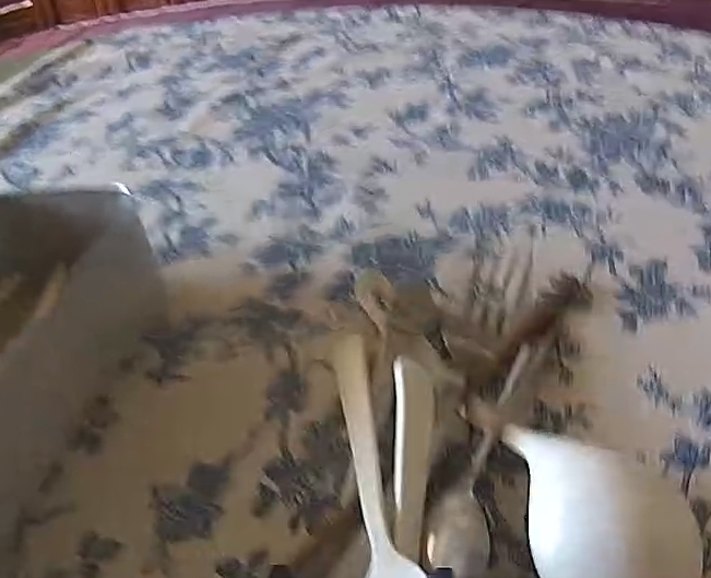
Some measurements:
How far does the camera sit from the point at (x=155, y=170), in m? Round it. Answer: The depth is 0.43 metres.
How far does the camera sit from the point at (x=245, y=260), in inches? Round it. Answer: I'd estimate 13 inches.
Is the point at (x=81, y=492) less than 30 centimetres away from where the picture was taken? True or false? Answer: true
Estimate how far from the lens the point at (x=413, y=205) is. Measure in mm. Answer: The point at (x=413, y=205) sits about 348 millimetres away.
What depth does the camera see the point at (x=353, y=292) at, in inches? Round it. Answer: Depth: 12 inches.
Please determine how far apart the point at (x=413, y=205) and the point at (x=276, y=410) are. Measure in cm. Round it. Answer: I get 15 centimetres.
